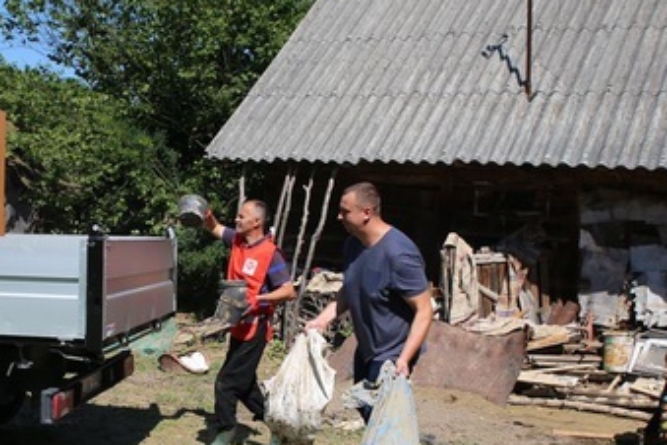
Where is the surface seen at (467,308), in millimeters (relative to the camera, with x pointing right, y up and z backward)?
(1470, -973, -11223)

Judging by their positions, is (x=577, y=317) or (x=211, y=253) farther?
(x=211, y=253)

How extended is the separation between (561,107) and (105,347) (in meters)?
7.33

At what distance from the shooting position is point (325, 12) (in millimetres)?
14305

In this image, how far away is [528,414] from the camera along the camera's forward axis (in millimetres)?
9549

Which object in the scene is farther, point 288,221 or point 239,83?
point 239,83

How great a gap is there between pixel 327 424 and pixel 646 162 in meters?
4.50

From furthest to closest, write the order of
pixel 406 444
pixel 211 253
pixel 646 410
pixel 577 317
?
1. pixel 211 253
2. pixel 577 317
3. pixel 646 410
4. pixel 406 444

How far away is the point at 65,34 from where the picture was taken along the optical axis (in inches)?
704

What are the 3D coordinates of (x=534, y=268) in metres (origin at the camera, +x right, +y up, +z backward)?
(2.24, -0.55, -11.57)

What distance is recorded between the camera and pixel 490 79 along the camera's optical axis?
12089mm

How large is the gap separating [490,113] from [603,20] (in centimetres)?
201

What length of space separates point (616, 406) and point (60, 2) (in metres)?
12.7

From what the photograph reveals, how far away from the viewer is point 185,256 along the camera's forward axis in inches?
551

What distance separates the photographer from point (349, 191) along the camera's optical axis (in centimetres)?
544

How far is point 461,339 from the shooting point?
10676mm

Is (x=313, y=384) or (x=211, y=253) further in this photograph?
(x=211, y=253)

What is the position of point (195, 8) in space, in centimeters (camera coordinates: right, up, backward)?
(-226, 346, -1603)

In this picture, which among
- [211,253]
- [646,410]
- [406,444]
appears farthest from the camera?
[211,253]

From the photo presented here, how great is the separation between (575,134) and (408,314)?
6.10 m

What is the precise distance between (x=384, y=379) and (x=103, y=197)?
36.3 feet

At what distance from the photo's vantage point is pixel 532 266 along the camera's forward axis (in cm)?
1155

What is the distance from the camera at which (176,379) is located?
9.61m
